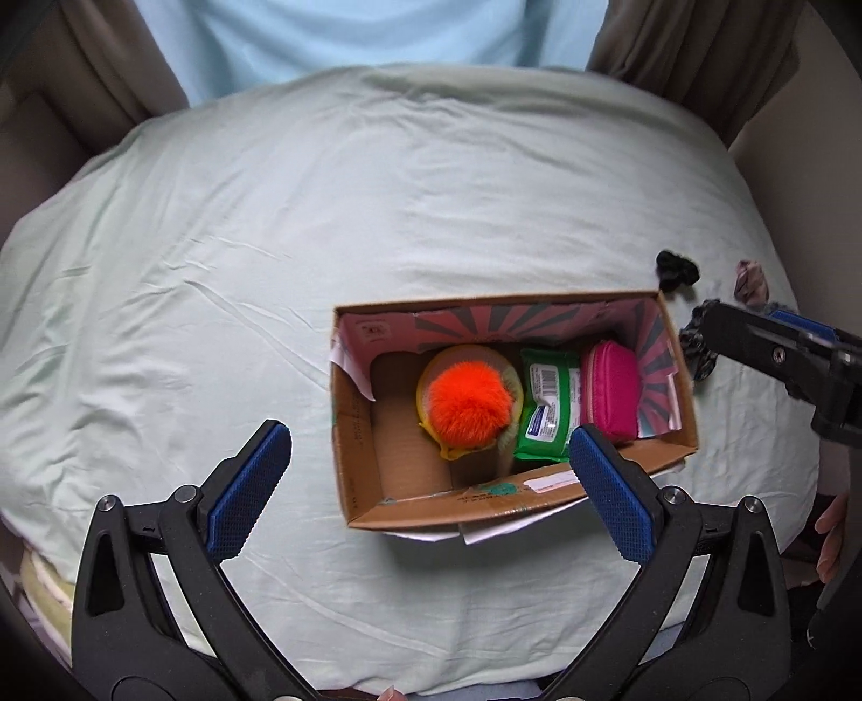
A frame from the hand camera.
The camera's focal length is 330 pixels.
To put the black scrunchie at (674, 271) where the cardboard box at (396, 483) is, should it go right or left in the photo?
Options: right | left
Answer: left
Moving the fluffy orange pom-pom horizontally to reach the black scrunchie: right or left?
Options: right | left
Answer: right
Hey, can you tell me if the fluffy orange pom-pom is narrower than 4cm?
Options: No | Yes
Answer: No
which way does the cardboard box at (396, 483) move in the image to get to the black scrunchie, up or down?
Options: up | down
Answer: up
To reach the black scrunchie, which vertical direction in the picture must the fluffy orange pom-pom travel?
Options: up | down
Answer: up
